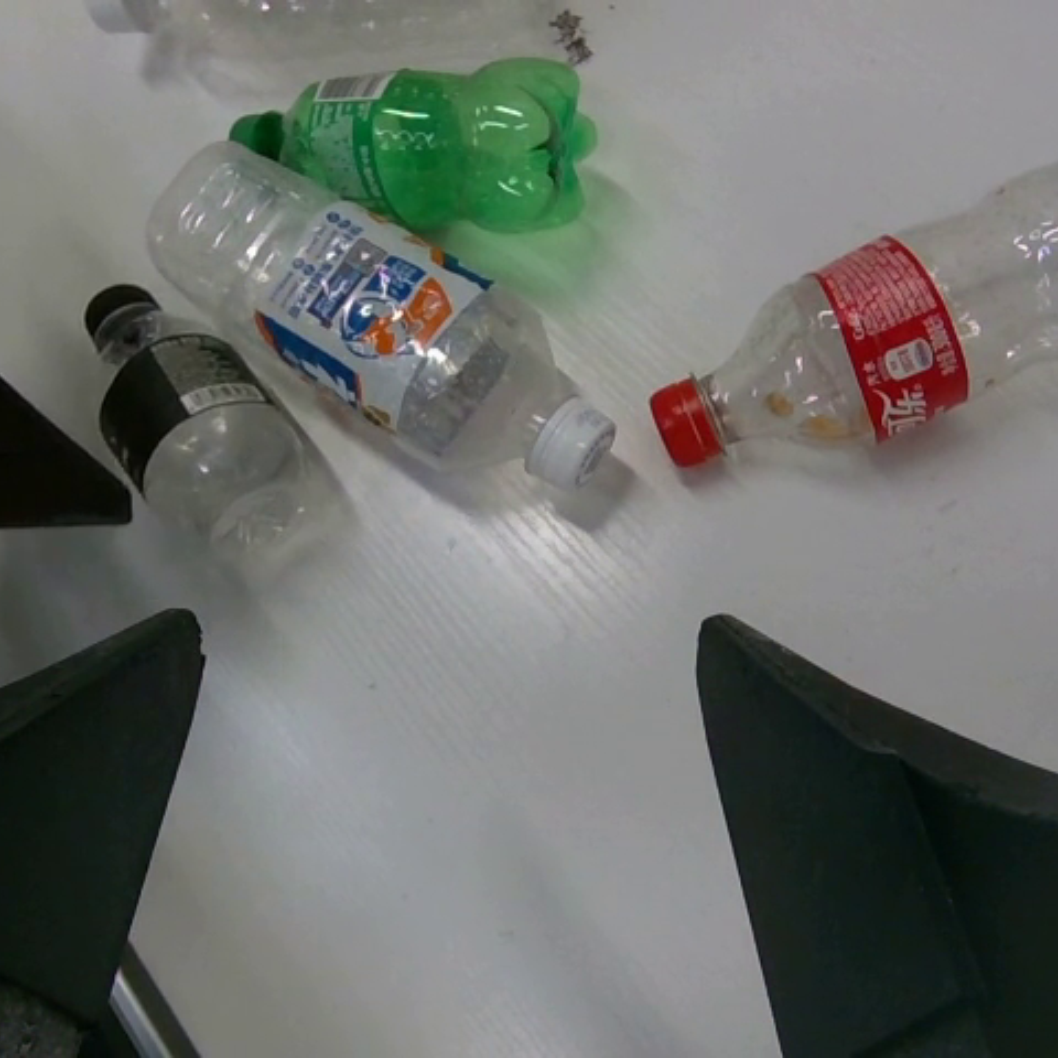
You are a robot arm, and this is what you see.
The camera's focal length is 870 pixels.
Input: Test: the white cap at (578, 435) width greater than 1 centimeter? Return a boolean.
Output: True
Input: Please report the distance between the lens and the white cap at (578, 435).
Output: The white cap at (578, 435) sits about 28.5 centimeters away.
